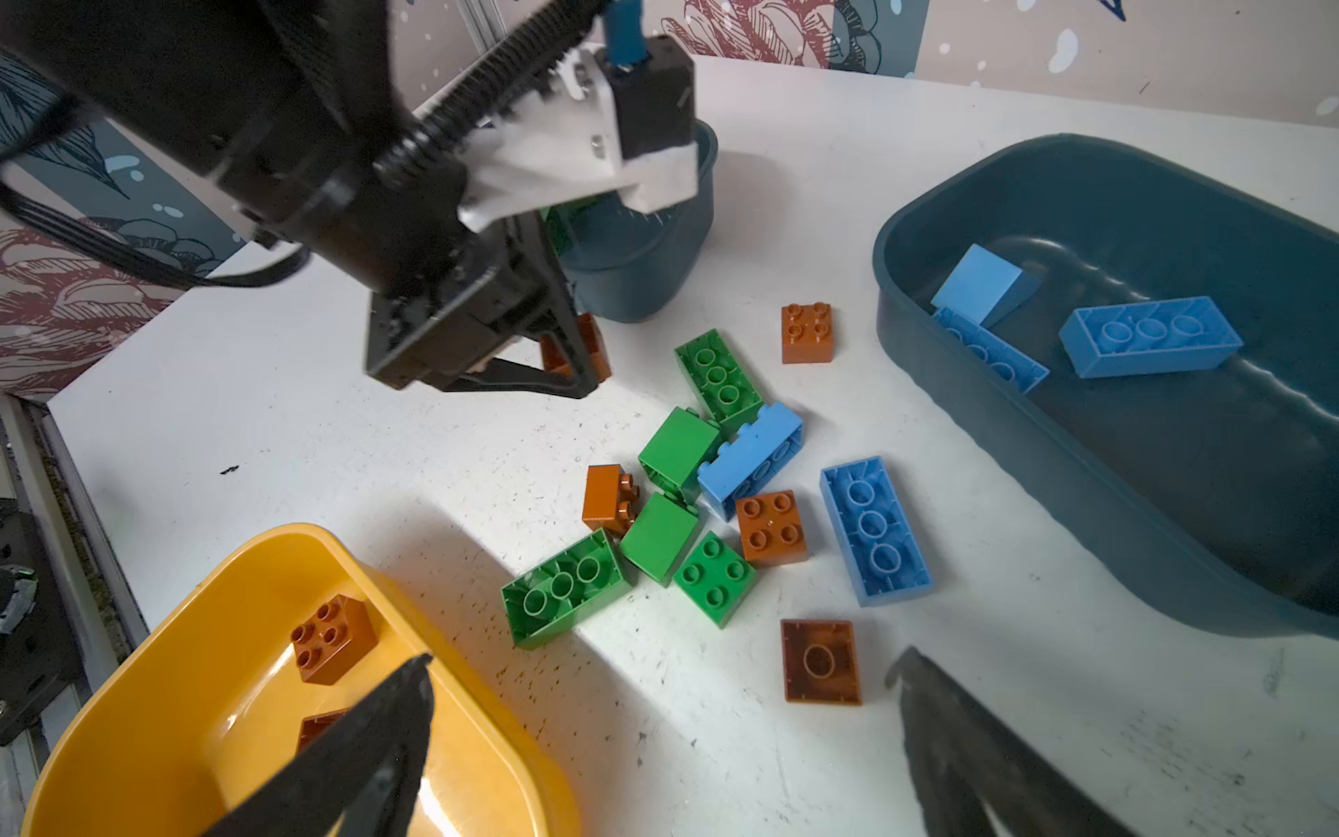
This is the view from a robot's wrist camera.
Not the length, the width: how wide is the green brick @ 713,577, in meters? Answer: Looks like 0.032 m.
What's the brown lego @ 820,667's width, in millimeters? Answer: Probably around 33 mm.
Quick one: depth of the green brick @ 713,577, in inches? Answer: I'd say 9.5 in.
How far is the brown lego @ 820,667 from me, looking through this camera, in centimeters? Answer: The depth is 21.1 cm.
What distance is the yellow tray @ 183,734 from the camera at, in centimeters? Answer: 25.7 cm from the camera.
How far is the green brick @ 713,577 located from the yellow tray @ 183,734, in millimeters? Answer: They're about 301 mm apart.
